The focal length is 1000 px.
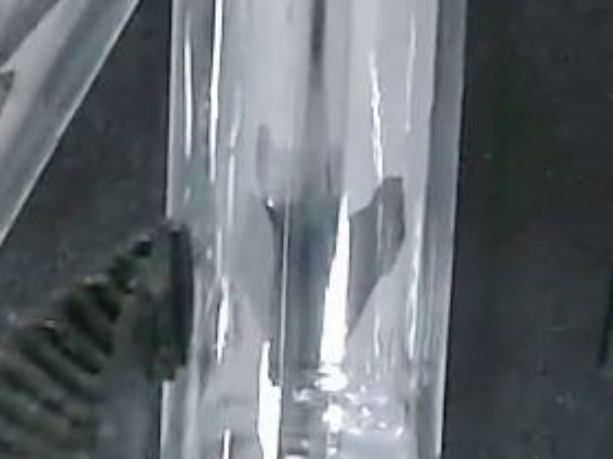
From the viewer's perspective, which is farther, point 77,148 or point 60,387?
point 77,148

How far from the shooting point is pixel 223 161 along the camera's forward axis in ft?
0.418

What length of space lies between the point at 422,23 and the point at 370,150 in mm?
18

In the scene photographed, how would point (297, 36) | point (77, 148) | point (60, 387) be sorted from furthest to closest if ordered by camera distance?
point (77, 148) > point (297, 36) > point (60, 387)

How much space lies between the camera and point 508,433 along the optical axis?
0.177 meters

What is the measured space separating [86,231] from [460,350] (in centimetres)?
6.6

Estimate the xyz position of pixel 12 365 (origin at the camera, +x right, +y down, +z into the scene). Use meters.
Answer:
(-0.030, 0.014, 0.104)

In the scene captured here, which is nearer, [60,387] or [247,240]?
[60,387]

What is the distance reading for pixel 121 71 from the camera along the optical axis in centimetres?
15.9

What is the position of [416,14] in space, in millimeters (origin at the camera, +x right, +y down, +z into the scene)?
(14, -28, 128)

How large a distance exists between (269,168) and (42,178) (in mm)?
52

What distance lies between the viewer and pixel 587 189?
0.169 m

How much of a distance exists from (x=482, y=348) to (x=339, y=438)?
0.161 ft

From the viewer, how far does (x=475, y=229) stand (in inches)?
6.68

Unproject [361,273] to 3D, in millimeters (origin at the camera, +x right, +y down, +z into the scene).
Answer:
(7, 6, 132)

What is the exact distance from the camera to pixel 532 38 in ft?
0.535

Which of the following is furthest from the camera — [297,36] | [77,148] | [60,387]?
[77,148]

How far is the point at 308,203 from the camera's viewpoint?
0.129 meters

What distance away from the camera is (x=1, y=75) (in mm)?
134

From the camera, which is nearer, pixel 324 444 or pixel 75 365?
pixel 75 365

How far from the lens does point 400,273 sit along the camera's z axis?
0.135 m

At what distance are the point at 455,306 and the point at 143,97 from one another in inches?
2.49

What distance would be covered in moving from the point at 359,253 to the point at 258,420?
0.082 feet
